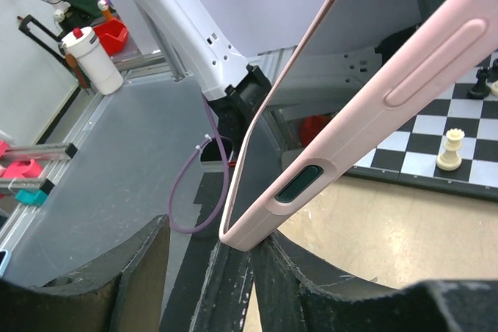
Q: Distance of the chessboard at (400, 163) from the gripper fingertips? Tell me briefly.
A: Estimated at 37.3 centimetres.
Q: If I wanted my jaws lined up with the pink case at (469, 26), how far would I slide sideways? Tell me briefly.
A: Estimate: 4.2 centimetres to the right.
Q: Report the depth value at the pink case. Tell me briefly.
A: 4.9 centimetres or so.
